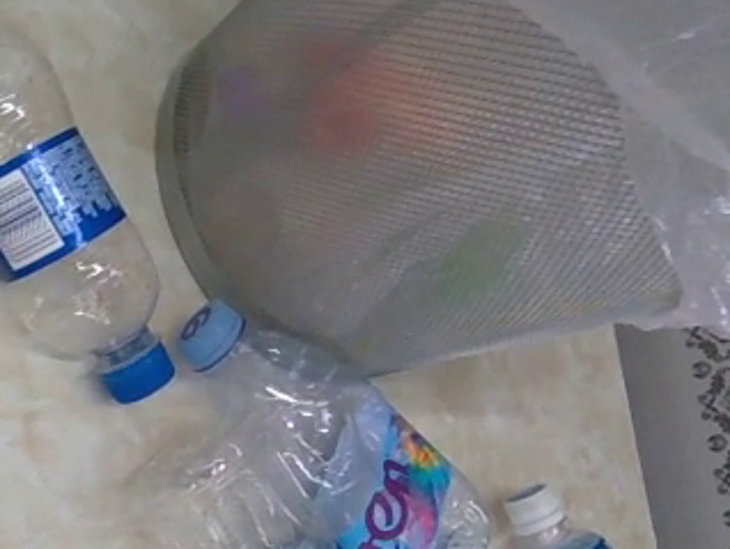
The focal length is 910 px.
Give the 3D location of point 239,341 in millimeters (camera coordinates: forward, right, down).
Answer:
(411, -58, 31)

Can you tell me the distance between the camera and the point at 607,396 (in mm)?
720

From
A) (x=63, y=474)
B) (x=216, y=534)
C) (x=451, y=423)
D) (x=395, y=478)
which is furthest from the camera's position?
(x=451, y=423)

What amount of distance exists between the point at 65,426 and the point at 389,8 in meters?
0.212

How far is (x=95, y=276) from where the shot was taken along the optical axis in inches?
13.91

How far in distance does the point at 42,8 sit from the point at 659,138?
0.979ft

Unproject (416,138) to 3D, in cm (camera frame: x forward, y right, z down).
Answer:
(35.1, 1.8, -5.0)

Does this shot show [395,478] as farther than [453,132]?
Yes

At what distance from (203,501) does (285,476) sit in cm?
4.0

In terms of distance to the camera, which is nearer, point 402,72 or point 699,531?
point 402,72

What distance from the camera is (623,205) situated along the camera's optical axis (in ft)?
1.049

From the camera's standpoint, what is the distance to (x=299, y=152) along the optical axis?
0.388m

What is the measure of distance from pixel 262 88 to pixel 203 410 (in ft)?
0.496

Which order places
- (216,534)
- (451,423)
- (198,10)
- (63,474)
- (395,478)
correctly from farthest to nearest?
1. (451,423)
2. (198,10)
3. (395,478)
4. (216,534)
5. (63,474)

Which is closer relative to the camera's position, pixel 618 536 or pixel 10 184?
pixel 10 184

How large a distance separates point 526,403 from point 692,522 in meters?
0.210

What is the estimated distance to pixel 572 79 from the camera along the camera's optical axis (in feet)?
0.994

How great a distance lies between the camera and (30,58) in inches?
13.61

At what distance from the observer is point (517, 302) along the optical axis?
1.291 feet

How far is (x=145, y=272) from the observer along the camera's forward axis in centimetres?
37.0

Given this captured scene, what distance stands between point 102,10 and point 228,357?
19.4 centimetres

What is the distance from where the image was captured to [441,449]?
55.3cm

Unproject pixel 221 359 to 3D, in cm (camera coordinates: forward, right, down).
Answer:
(40.3, -6.5, 3.8)
